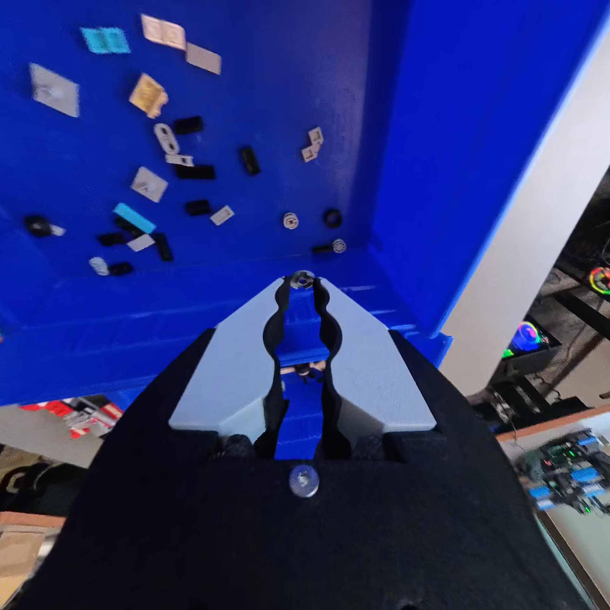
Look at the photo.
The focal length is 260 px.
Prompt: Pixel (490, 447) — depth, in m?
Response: 0.061 m or so.

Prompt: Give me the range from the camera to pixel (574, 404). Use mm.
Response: Roughly 1387 mm.

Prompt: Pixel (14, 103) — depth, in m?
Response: Close to 0.134 m.

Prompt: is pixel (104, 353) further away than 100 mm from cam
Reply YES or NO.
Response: YES

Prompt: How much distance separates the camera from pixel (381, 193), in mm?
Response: 202 mm, roughly.

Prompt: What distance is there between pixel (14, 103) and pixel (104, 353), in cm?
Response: My estimate is 14.2 cm.

